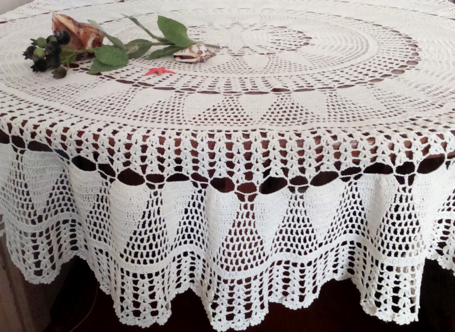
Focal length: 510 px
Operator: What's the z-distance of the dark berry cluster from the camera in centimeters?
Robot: 82.4 centimetres.
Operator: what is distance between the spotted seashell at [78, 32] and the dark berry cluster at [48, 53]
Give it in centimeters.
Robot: 8.7 centimetres.
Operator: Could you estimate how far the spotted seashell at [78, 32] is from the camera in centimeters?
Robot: 88.8 centimetres.
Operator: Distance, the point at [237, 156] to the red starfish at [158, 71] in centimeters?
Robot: 28.0 centimetres.
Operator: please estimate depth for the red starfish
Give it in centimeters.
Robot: 86.0 centimetres.
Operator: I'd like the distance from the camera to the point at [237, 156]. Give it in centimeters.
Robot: 66.0 centimetres.
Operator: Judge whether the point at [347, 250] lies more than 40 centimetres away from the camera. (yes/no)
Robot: Yes.
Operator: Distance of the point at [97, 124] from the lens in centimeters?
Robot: 69.9 centimetres.
